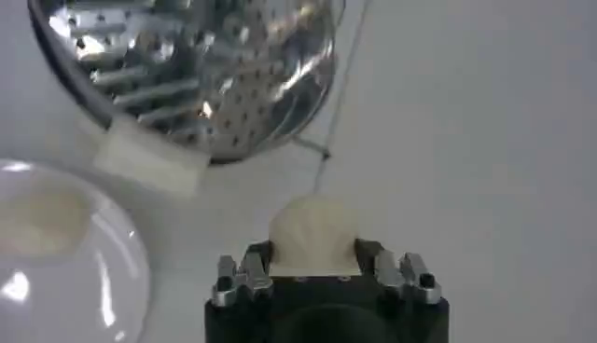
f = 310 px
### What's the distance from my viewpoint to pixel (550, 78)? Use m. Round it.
It's roughly 0.87 m from the lens.

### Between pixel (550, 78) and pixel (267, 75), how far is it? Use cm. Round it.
My estimate is 92 cm.

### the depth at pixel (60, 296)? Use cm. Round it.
It's 36 cm away.

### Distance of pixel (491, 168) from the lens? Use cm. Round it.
Pixel (491, 168) sits about 85 cm away.

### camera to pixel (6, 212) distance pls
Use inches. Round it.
The camera is 13 in from pixel (6, 212).

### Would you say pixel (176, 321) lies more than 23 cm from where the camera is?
Yes

